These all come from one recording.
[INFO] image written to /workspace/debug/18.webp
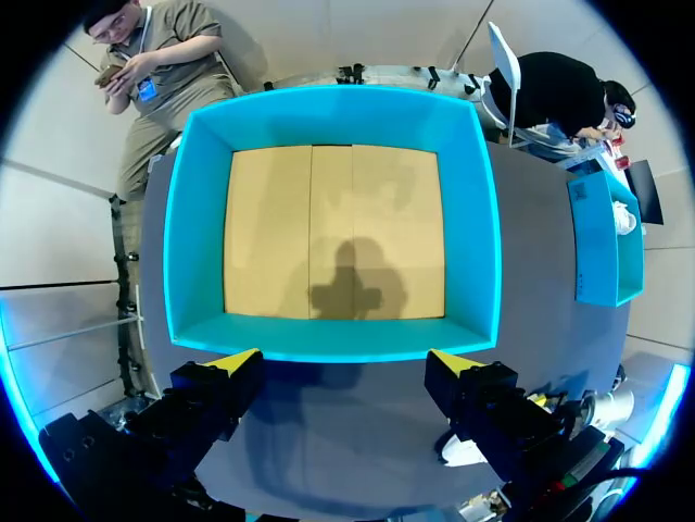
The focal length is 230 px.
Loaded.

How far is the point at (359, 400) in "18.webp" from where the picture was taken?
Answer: About 13.6 inches
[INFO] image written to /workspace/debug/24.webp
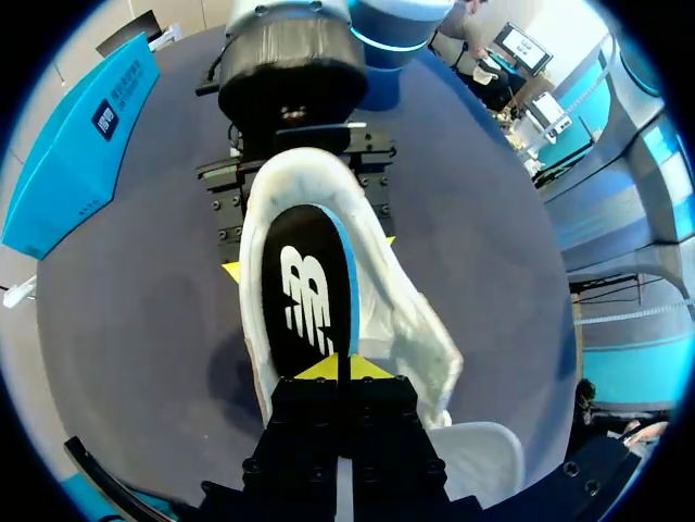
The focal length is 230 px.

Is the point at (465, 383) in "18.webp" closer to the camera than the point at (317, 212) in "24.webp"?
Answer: Yes
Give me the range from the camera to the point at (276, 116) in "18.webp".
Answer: About 10.0 inches
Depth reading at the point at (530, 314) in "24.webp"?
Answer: About 8.9 inches
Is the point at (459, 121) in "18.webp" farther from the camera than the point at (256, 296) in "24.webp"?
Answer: Yes
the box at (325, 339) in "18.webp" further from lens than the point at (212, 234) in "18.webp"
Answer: No
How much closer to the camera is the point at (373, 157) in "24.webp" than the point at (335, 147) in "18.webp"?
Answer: 8.1 inches
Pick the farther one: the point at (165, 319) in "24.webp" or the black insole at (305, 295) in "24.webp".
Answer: The point at (165, 319) in "24.webp"
